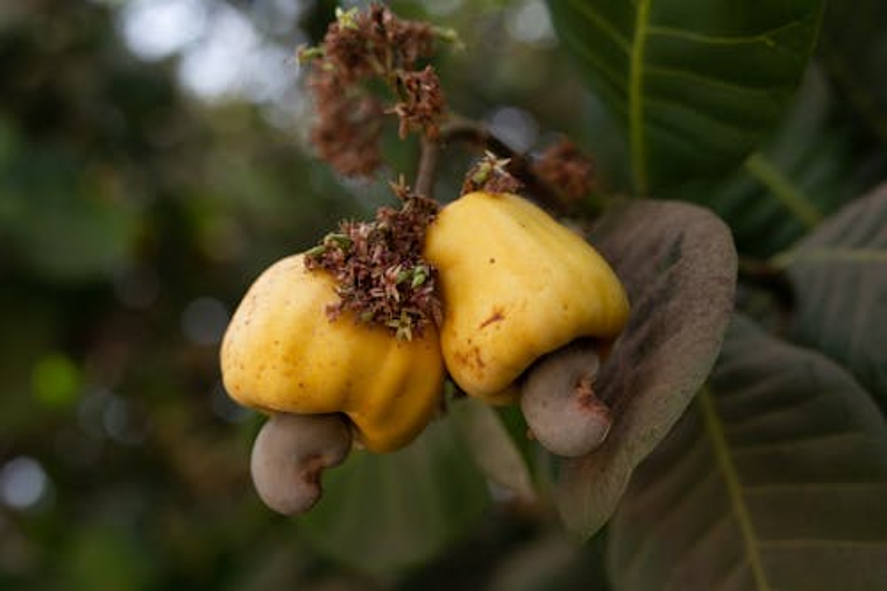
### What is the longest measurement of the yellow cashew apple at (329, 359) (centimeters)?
6.1

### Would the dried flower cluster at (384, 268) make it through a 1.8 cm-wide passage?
no

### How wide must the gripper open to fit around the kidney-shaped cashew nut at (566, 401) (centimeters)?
2.1

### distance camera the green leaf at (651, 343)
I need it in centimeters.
45.1

